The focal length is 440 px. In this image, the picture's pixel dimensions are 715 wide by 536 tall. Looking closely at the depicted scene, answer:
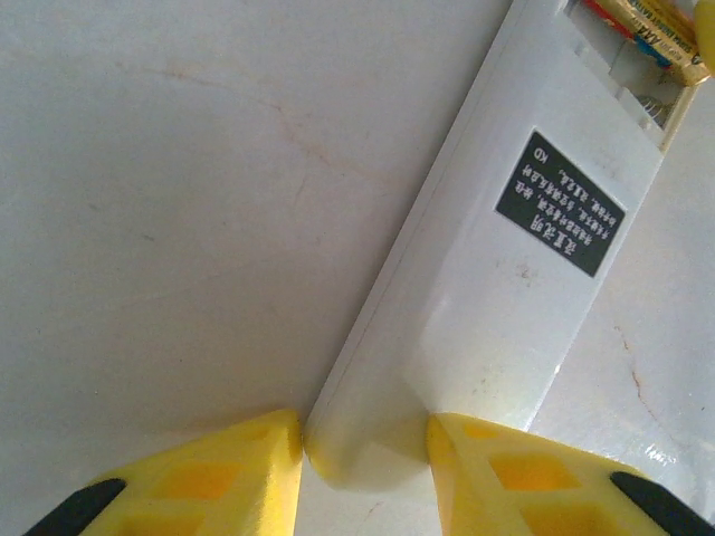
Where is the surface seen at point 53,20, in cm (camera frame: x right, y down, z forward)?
(-4.3, -3.5, 6.2)

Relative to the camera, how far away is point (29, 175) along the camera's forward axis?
65 mm

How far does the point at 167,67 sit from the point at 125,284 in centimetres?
3.6

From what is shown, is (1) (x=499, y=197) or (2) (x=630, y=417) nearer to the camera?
(1) (x=499, y=197)

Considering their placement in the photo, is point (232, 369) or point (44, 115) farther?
point (232, 369)

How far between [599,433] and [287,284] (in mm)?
126

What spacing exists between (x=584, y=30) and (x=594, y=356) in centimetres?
9.3

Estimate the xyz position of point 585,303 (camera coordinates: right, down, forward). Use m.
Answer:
(0.053, 0.008, 0.102)

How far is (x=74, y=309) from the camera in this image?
7.2 cm

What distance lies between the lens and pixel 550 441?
0.073m

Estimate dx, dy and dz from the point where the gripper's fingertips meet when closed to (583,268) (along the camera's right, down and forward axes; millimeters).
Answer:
(49, -35, 5)

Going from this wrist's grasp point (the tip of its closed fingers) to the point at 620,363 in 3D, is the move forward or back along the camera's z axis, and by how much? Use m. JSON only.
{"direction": "forward", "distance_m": 0.050}

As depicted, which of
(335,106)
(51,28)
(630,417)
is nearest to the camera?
(51,28)

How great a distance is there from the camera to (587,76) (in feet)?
0.290

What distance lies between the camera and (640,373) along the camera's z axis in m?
0.151

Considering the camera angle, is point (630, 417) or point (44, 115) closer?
point (44, 115)

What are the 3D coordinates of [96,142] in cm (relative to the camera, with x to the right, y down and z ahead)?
(-4.1, -1.9, 6.8)

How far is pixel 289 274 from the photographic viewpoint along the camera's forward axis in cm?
8.7

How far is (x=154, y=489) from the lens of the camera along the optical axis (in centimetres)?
6.1

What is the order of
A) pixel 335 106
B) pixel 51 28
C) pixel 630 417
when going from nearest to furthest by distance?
pixel 51 28, pixel 335 106, pixel 630 417

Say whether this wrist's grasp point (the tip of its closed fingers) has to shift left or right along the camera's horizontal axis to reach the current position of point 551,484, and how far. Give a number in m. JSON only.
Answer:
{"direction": "right", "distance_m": 0.029}

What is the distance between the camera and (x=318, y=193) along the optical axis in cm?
8.5

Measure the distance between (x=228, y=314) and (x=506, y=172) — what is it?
60mm

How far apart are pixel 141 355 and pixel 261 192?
36 millimetres

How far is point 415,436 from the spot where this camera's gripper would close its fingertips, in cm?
1.1

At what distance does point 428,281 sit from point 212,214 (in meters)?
0.042

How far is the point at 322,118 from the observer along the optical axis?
82 millimetres
